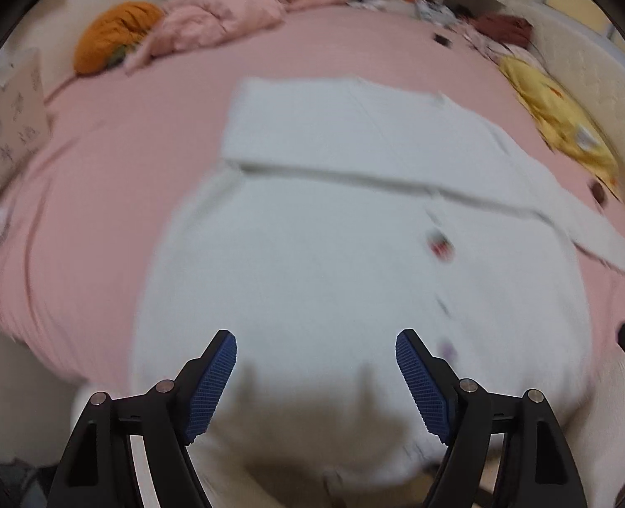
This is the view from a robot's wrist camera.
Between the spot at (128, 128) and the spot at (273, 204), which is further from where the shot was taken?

the spot at (128, 128)

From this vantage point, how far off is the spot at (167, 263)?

18.9 centimetres

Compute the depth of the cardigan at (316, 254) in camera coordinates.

20.8 centimetres

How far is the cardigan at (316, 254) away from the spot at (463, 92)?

53.9 centimetres

